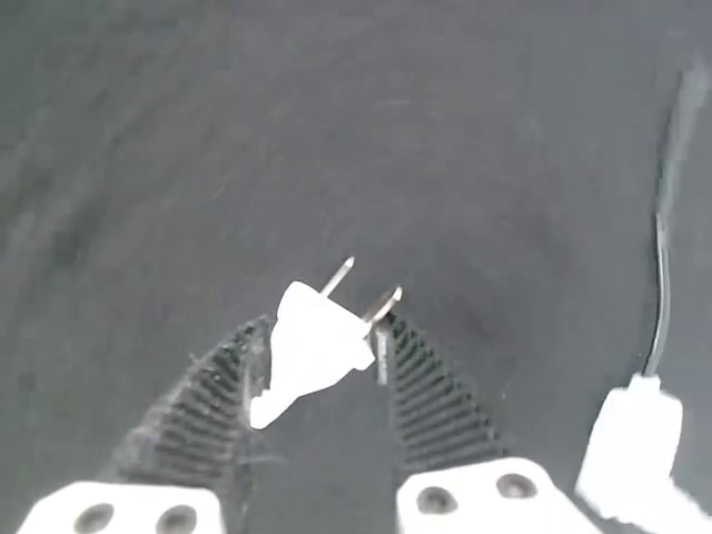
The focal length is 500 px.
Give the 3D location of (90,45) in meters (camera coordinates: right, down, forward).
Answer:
(-0.076, -0.063, 0.149)

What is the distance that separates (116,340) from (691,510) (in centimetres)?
28.9

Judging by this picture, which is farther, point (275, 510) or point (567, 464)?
point (567, 464)

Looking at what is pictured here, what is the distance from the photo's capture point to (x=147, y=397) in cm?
17.1

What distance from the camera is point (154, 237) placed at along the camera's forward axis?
0.534ft

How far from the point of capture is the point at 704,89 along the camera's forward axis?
0.718ft

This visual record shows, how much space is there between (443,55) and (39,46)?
12.8cm

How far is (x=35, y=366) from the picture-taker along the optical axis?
0.159 metres

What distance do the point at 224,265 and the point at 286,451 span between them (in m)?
0.074

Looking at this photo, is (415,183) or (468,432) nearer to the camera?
(468,432)

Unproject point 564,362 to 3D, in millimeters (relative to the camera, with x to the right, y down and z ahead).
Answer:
(94, 45, 223)

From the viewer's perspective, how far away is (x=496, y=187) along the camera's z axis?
0.646 ft

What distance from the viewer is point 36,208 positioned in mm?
152

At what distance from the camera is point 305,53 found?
6.59 inches

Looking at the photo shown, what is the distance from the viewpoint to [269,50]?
164 millimetres

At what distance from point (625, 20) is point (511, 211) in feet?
0.293

